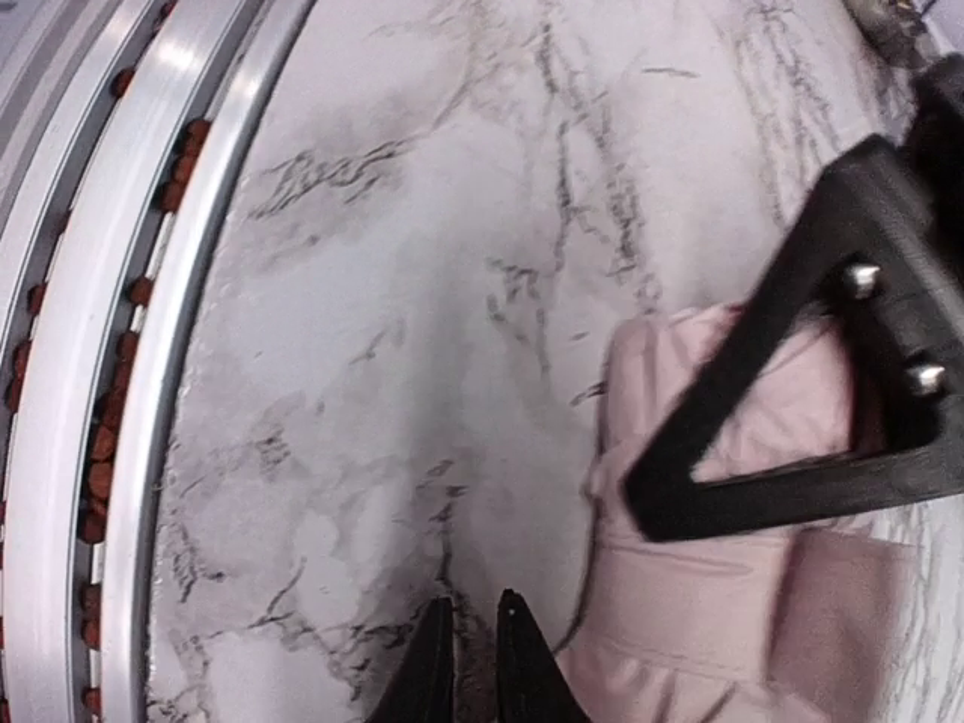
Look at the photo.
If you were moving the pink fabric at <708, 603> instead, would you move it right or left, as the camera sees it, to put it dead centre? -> left
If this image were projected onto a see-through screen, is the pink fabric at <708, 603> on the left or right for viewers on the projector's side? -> right
